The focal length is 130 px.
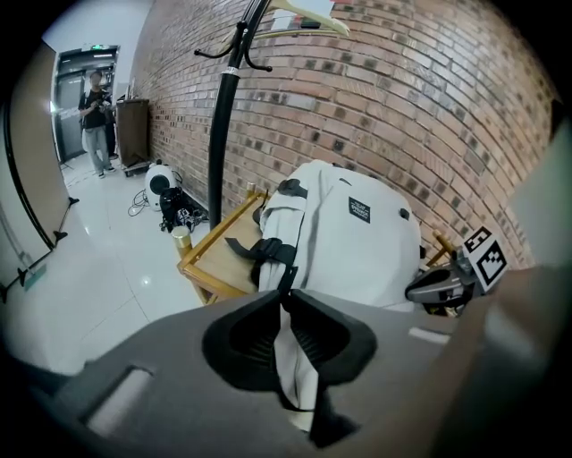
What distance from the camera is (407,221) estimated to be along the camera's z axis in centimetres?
23.2

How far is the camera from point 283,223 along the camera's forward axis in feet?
0.611

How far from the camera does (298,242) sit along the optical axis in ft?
0.526

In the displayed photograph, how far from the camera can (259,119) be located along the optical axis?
1.796ft

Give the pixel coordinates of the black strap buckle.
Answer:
[267,250]

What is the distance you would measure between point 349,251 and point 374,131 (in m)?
0.500

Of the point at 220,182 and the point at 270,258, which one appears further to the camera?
the point at 220,182

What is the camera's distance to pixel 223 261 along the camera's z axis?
18.5 cm

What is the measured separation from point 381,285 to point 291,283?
0.122 metres

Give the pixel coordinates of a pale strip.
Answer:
(294, 377)

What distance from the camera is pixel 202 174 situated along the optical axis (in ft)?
3.034

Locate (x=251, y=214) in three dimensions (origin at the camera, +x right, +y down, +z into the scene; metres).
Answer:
(-0.080, -0.028, 0.302)

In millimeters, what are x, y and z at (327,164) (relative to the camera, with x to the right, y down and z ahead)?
(98, -148, 295)

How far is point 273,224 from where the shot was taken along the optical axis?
0.192 m

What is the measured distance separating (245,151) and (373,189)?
0.671 m

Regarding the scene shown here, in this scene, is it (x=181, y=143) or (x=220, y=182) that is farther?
(x=181, y=143)

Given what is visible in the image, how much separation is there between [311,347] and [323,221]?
12.7 cm

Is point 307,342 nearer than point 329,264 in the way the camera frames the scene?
Yes

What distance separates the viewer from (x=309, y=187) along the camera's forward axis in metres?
0.223
